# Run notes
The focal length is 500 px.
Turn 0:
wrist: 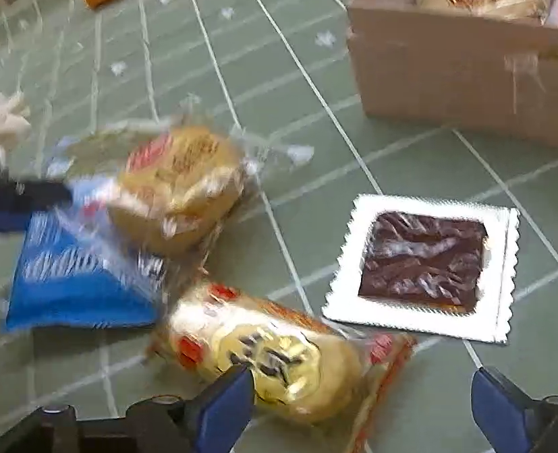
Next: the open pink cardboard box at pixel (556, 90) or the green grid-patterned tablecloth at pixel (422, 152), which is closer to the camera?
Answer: open pink cardboard box
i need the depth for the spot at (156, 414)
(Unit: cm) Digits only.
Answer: 9.1
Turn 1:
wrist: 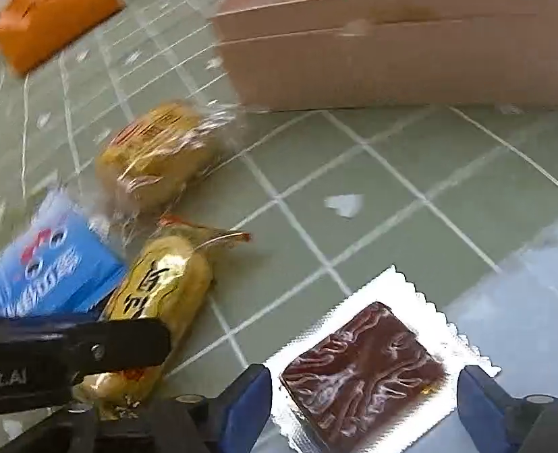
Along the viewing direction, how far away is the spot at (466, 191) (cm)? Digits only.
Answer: 20.5
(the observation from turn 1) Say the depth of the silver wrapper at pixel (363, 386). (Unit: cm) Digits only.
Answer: 16.9
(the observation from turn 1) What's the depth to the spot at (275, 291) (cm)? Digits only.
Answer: 20.9
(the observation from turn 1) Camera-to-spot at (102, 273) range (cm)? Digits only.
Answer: 24.0
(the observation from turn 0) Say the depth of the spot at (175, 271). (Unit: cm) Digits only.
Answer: 21.5
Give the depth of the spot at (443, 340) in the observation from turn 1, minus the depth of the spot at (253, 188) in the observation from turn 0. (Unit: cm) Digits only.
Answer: -8.8
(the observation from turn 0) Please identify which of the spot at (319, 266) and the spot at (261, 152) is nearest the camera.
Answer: spot at (319, 266)
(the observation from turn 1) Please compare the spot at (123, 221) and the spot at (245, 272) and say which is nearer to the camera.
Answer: spot at (245, 272)
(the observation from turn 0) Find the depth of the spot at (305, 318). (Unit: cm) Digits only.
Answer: 17.9
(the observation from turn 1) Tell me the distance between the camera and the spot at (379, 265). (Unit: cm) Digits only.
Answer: 19.8
